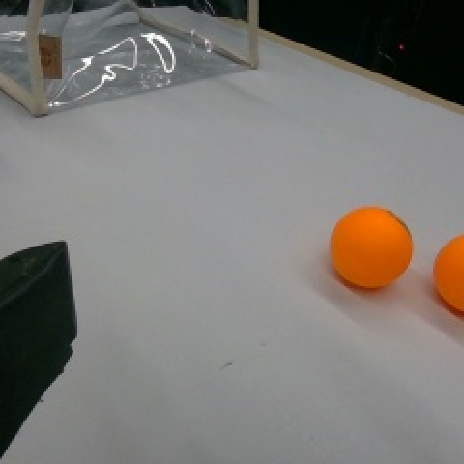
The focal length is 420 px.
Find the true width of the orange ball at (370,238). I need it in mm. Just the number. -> 39
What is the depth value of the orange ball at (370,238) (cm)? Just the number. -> 19.7
